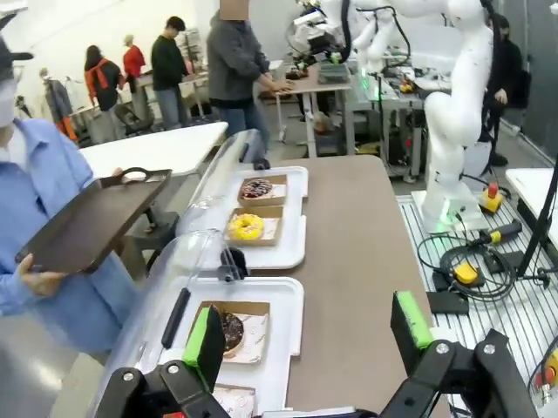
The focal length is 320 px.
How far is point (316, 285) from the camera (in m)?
0.645
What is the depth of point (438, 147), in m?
0.844
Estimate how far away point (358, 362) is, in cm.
48.7
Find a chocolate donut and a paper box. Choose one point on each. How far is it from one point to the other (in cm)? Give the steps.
Chocolate donut: at (258, 187), depth ≈ 92.3 cm
Paper box: at (275, 198), depth ≈ 88.0 cm
Difference in the image plane ≈ 6.1 cm
Depth difference = 92.3 − 88.0 = 4.3 cm
Total distance = √(difference in the image plane² + depth difference²) = √(6.1² + 4.3²) = 7.5 cm
